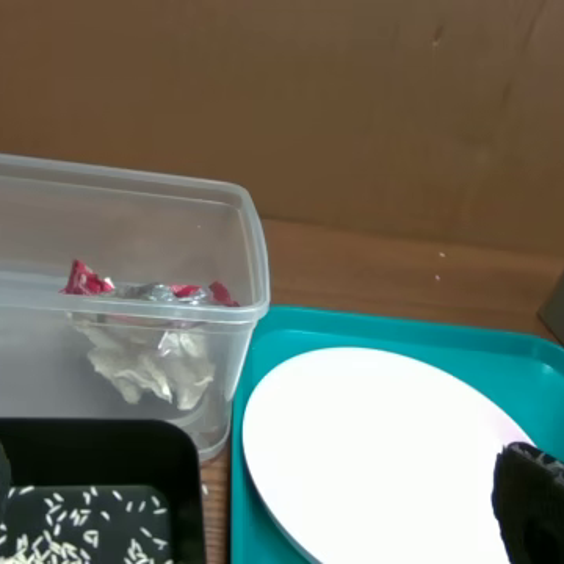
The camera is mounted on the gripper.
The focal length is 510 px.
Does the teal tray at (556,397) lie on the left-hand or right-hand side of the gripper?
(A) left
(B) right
(B)
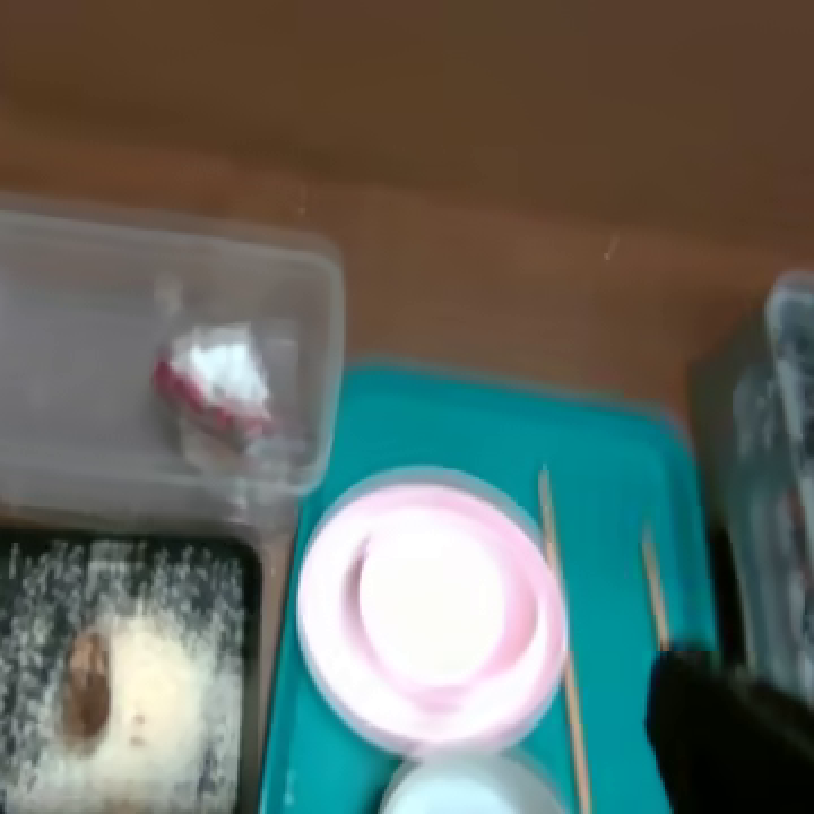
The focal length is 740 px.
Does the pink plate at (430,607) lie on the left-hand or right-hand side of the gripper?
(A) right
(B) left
(A)
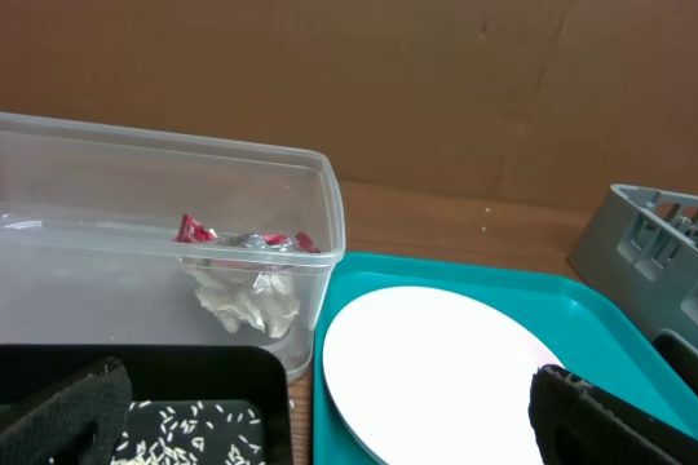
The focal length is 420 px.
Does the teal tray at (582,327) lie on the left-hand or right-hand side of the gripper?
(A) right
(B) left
(A)
